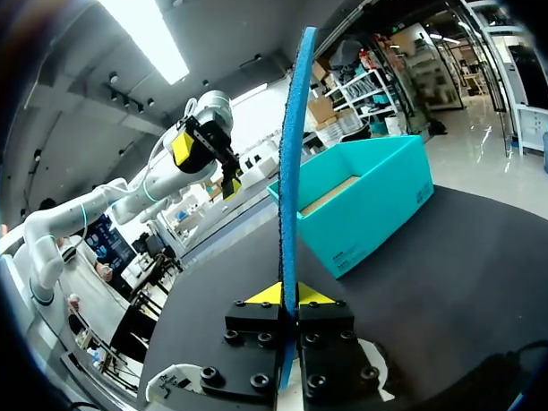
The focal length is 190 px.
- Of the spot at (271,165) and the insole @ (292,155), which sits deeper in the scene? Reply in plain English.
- Between the spot at (271,165) and the insole @ (292,155), the object deeper in the scene is the spot at (271,165).
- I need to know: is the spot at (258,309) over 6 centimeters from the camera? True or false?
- True.
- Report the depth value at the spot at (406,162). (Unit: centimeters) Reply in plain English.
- The camera sees the spot at (406,162) at a depth of 27.6 centimeters.
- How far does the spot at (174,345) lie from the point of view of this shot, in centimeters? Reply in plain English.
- In this image, the depth of the spot at (174,345) is roughly 36.3 centimeters.
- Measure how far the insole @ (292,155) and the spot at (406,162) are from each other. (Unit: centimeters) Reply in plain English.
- The spot at (406,162) lies at a distance from the insole @ (292,155) of about 31.3 centimeters.
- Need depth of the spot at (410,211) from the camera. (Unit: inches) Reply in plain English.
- The camera sees the spot at (410,211) at a depth of 12.0 inches.
